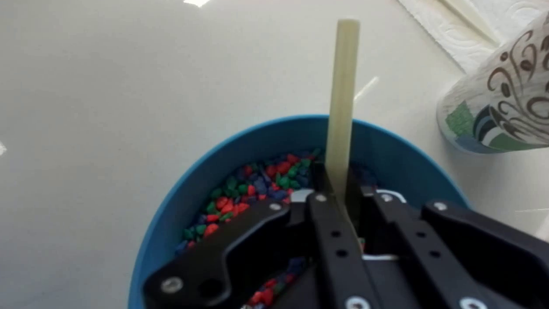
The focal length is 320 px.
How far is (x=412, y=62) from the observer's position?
25.7 cm

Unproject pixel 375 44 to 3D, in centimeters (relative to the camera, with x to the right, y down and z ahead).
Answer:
(8.0, -8.7, 25.6)

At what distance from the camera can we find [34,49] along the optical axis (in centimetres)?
21.5

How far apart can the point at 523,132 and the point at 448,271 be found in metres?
0.15

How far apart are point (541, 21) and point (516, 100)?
0.04 m

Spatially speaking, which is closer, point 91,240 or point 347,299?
point 347,299

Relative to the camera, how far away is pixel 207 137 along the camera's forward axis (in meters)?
0.22

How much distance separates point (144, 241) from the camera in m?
0.14

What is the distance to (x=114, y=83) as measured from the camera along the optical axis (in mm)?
219

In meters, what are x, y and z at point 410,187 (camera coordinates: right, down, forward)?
(0.078, 0.019, 0.184)

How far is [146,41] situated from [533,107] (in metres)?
0.24

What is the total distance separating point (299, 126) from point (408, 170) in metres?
0.07

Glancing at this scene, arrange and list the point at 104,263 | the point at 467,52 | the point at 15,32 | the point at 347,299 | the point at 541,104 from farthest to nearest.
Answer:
the point at 467,52 → the point at 15,32 → the point at 104,263 → the point at 541,104 → the point at 347,299

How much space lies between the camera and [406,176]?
182 mm

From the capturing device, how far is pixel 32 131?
0.20 metres

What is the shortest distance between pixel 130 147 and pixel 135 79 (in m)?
0.05

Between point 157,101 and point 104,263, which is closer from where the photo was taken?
point 104,263

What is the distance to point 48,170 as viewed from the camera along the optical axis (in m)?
0.20

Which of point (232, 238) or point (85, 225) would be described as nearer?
point (232, 238)

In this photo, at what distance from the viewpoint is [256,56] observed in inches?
9.38

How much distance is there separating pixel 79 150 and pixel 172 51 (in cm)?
9.2

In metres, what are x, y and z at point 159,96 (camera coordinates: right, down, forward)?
(-0.079, -0.040, 0.221)

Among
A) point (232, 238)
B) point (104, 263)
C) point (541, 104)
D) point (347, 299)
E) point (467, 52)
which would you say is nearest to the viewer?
point (347, 299)
